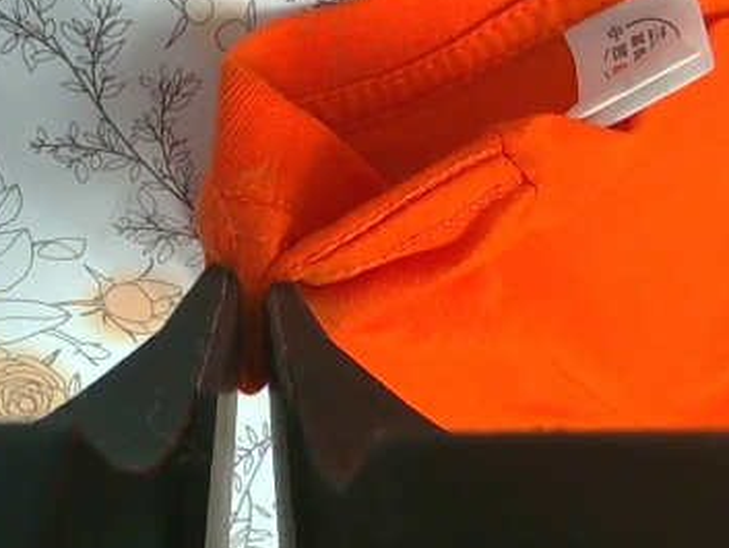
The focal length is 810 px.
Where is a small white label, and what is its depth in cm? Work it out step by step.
Pixel: (645, 48)
Opposite edges: (609, 8), (654, 99)
Size in the image = sqrt((654 - 609)^2 + (99 - 8)^2) = 102 px
Physical size: about 2.0 cm
Distance = focal length * physical size / size in the image = 810 * 2.0 / 102 = 15.9 cm
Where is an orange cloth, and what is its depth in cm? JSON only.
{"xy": [713, 261], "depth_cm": 19.3}
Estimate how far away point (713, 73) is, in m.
0.167
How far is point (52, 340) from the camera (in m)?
0.186
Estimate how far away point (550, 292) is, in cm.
18.3
